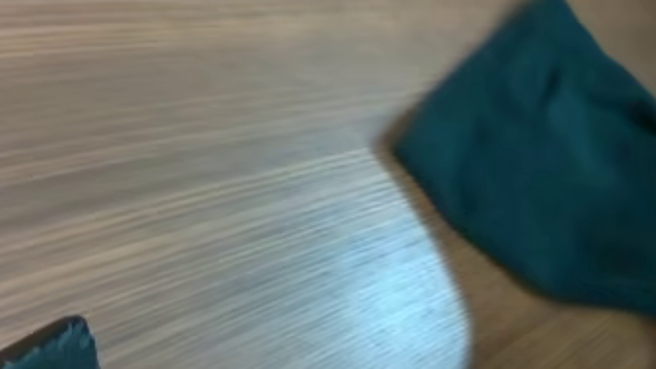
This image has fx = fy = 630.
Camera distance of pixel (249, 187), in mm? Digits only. 237
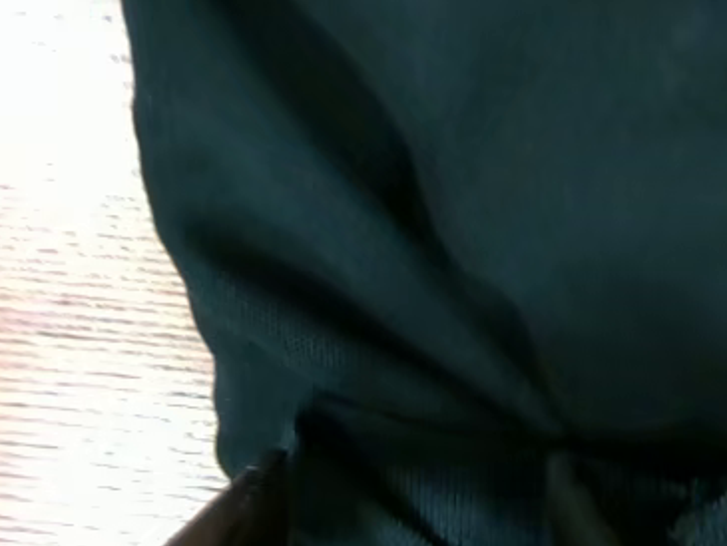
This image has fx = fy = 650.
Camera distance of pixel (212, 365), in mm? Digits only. 136
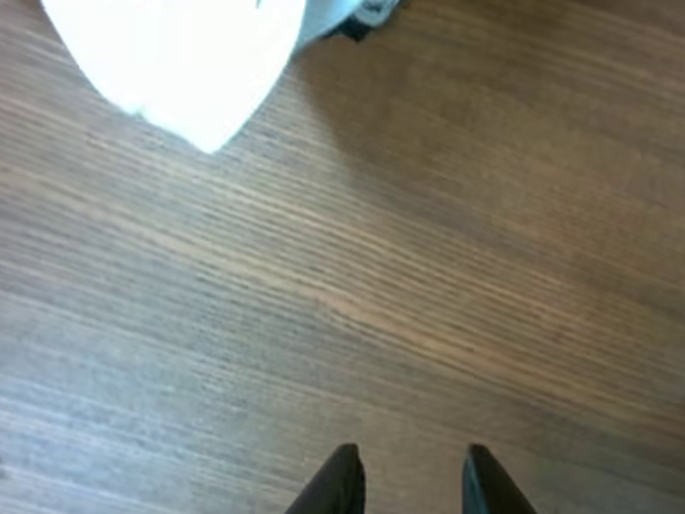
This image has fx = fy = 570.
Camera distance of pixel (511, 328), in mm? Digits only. 206
